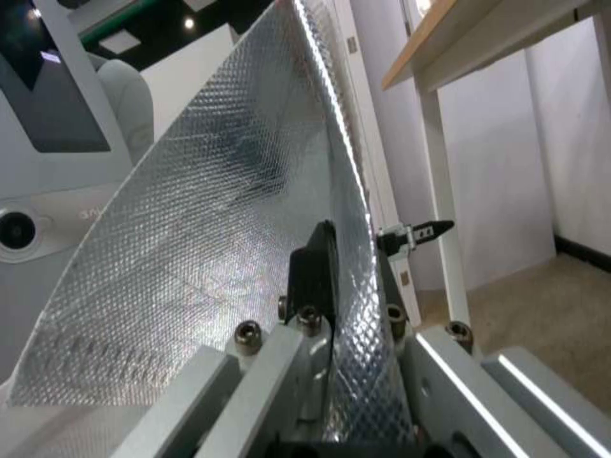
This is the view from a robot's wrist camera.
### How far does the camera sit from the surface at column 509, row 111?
118.8 cm

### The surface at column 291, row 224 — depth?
17.2 cm

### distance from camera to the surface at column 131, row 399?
15.6 cm

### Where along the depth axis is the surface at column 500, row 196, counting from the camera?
124.9 cm

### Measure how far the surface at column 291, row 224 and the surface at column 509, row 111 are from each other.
133.2 cm

